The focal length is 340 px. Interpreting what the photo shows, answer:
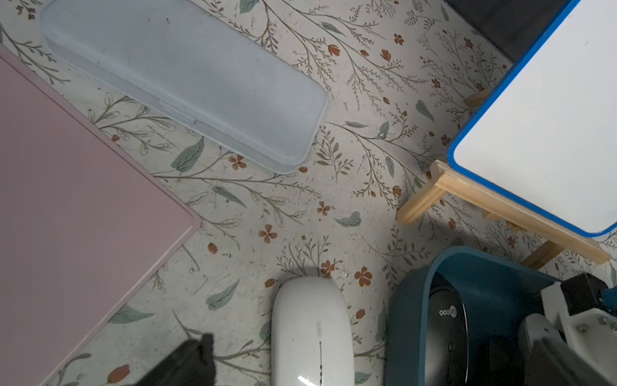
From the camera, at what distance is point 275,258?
28.6 cm

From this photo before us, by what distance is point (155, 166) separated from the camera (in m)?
0.28

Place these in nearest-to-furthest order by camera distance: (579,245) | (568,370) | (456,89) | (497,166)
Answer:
(568,370) < (497,166) < (579,245) < (456,89)

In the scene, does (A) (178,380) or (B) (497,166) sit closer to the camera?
(A) (178,380)

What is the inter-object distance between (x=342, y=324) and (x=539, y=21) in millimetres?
541

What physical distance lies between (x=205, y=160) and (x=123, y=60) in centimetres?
8.5

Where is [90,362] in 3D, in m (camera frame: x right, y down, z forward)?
(-0.125, 0.092, 0.233)

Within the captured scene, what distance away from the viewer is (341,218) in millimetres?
317

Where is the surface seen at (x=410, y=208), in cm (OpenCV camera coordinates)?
(10.2, 1.4, 32.1)

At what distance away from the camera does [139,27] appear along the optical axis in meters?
0.27

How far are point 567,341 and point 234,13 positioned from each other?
15.97 inches

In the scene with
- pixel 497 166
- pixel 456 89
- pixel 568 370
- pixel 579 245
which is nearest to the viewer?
pixel 568 370

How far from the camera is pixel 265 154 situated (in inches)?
11.10

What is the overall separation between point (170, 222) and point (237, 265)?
5.6 cm

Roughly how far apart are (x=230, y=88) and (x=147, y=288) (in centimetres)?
14.7

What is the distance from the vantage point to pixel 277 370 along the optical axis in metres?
0.24

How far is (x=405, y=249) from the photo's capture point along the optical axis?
1.088 feet

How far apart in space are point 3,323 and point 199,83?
174 mm

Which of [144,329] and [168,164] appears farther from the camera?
[168,164]

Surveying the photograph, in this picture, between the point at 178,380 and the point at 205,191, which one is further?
the point at 205,191

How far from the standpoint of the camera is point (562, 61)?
20.2cm

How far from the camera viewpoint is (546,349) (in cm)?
8.2

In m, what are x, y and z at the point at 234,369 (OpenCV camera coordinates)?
(-0.048, 0.113, 0.255)
